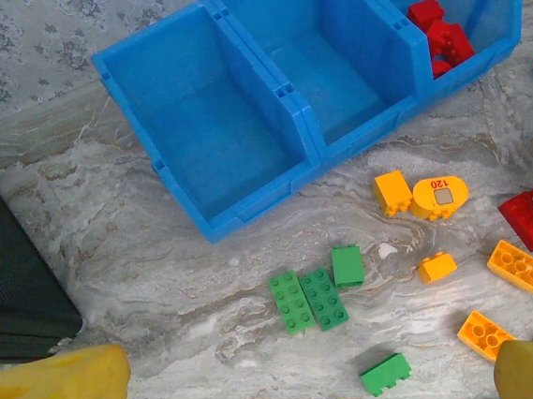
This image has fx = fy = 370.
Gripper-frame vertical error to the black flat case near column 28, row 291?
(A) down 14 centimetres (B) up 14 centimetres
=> A
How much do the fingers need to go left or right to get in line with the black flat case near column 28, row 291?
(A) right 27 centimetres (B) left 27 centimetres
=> B
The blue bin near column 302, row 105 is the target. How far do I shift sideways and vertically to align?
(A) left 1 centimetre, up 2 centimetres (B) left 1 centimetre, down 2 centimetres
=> A
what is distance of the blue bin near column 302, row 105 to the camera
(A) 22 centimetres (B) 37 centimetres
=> B
